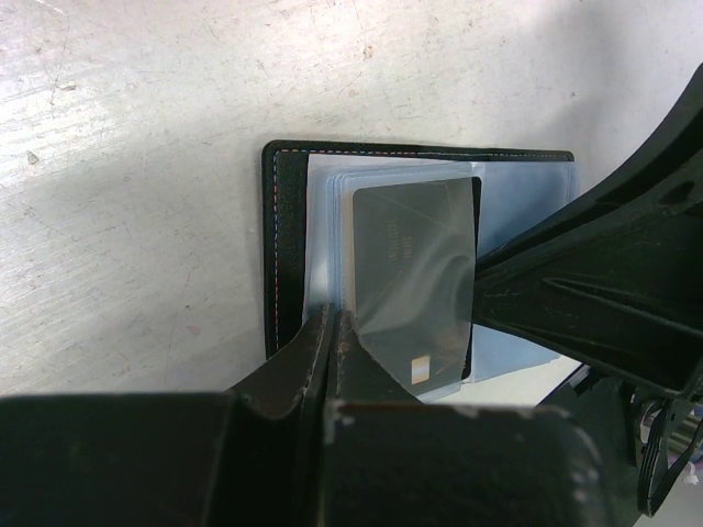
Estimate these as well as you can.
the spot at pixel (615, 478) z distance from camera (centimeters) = 29.0
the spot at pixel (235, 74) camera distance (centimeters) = 12.7
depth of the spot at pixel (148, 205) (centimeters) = 12.1
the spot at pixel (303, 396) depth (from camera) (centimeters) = 7.5
